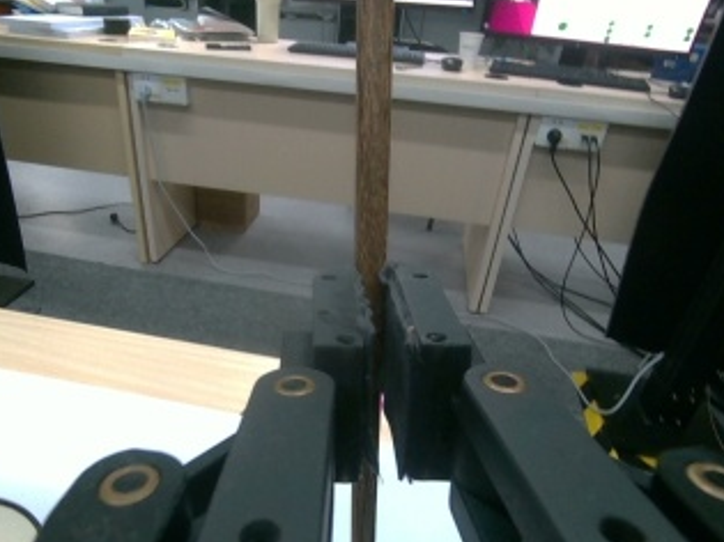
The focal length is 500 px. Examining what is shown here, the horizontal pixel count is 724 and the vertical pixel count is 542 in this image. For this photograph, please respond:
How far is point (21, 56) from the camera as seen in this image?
58.11 inches

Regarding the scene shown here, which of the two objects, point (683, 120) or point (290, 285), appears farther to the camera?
point (290, 285)

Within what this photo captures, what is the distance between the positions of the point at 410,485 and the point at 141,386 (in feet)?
0.78

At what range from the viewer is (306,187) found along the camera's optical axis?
5.313ft

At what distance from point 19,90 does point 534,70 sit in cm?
165.9

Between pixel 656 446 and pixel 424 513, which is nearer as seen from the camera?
pixel 424 513

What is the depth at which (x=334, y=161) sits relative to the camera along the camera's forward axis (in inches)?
61.51

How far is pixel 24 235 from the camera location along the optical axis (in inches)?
75.00

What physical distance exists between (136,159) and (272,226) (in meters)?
0.72

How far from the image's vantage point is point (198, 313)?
1.59 m

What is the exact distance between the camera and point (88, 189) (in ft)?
7.78

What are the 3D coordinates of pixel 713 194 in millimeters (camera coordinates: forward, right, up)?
(1167, 779, 171)

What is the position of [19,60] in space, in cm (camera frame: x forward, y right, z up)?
(150.6, -109.4, 67.3)

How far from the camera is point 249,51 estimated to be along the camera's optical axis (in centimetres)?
153.9

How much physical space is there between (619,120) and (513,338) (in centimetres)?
70.5

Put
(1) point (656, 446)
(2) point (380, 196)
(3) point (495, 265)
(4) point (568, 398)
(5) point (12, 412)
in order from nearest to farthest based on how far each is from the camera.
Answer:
(2) point (380, 196), (5) point (12, 412), (1) point (656, 446), (4) point (568, 398), (3) point (495, 265)

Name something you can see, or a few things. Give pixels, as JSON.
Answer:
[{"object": "thin wooden coaster", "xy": [371, 134]}]

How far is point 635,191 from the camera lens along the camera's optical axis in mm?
1477
